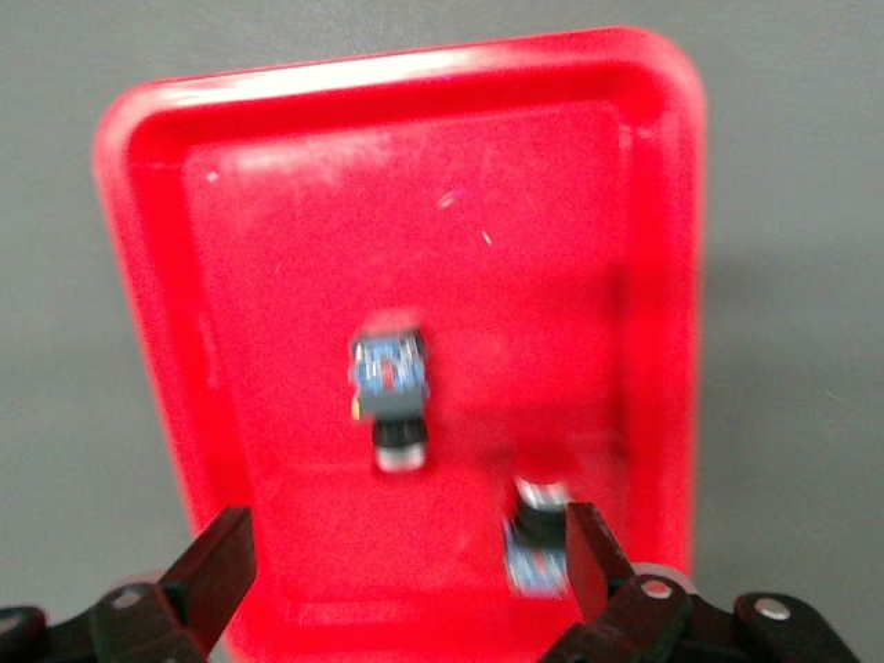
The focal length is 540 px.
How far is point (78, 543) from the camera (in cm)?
33.6
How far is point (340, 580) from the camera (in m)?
0.335
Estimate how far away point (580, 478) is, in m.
0.308
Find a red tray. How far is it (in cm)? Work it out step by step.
Position in the image: (502, 189)
Opposite edges: (156, 393), (697, 328)
Span in pixels = √((697 − 156)² + (393 − 328)²) = 545 px
Real span ≈ 27.3 cm
Depth = focal length × real span ÷ span in pixels = 540 × 27.3 ÷ 545 = 27.0 cm
